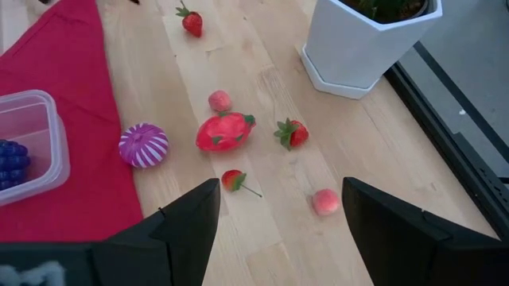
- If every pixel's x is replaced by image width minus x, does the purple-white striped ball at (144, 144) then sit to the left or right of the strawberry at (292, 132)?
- Right.
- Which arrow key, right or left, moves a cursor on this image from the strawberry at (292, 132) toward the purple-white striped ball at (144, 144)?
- Left.
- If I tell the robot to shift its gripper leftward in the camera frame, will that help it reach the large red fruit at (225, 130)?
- Yes.
